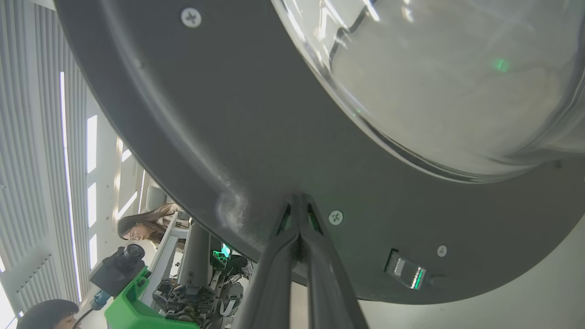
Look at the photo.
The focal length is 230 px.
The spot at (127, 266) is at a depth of 19.3 centimeters.
